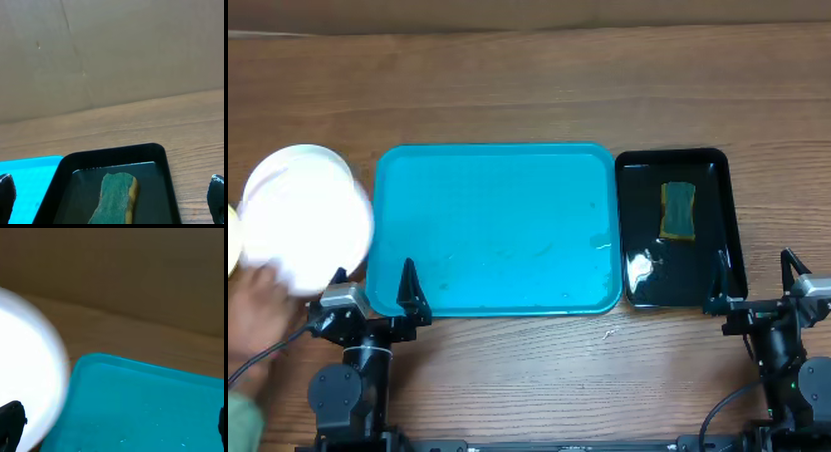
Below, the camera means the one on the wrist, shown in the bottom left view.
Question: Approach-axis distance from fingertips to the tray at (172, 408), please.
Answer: It's 0.177 metres.

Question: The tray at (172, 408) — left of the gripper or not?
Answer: no

